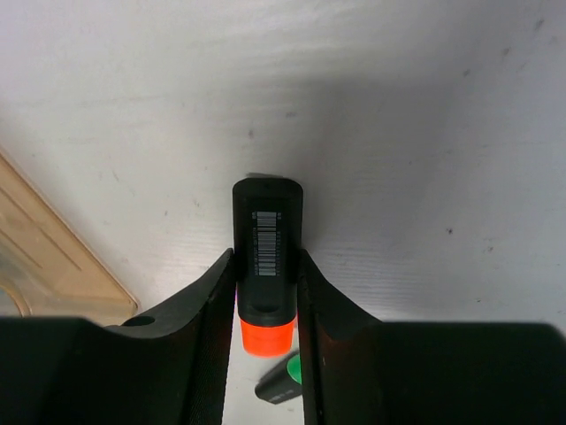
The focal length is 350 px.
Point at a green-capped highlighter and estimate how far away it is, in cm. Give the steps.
Position in the image: (281, 381)
Edge pixels: (273, 367), (297, 396)
Apparent span = sqrt((297 - 273)**2 + (396 - 367)**2) = 38 px
Actual span ~ 2.3 cm
Depth = focal length * actual span / apparent span = 350 * 2.3 / 38 = 21.2 cm
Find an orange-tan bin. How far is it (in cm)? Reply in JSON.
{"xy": [53, 257], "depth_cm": 20.2}
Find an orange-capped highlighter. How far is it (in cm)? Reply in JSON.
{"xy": [267, 239], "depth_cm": 12.5}
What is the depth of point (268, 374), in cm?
24.4
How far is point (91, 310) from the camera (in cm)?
24.5
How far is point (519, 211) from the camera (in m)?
0.108
